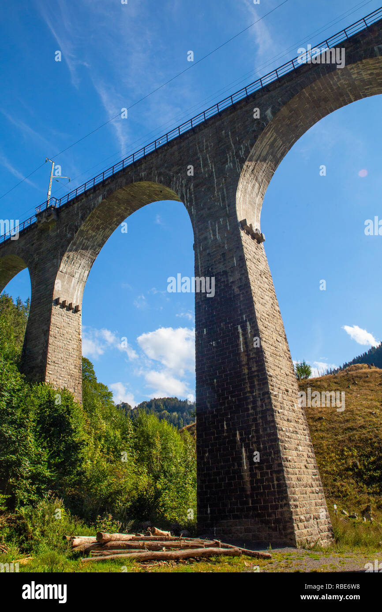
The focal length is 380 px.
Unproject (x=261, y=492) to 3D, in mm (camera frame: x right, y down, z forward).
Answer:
(1785, 4698, 9484)

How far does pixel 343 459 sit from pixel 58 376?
668 inches

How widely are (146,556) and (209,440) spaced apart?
3771 millimetres

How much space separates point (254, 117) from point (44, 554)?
50.4 feet

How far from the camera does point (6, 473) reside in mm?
13188

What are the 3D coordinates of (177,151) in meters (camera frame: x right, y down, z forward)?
(-0.61, -6.81, 16.52)

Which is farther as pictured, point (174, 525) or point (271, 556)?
point (174, 525)

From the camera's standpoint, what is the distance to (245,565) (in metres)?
6.88

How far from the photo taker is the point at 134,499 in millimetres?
14758

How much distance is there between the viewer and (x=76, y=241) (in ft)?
65.3

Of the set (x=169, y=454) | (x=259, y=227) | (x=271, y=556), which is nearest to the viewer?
(x=271, y=556)

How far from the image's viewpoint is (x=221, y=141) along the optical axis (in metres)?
14.9

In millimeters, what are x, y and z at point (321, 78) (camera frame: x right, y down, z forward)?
(4588, -8035, 13242)

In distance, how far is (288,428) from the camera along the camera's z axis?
10.4 metres

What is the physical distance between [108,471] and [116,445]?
117 inches

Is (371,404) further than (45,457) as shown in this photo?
Yes

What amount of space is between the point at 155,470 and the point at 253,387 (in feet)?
29.4

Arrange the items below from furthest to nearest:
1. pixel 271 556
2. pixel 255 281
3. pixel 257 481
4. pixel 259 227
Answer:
pixel 259 227, pixel 255 281, pixel 257 481, pixel 271 556

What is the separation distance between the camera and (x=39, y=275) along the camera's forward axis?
20219 mm

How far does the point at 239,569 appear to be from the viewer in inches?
261

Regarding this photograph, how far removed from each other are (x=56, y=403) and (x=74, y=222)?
9.58 meters

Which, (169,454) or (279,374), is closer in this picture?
(279,374)

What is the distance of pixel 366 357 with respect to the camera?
242 feet
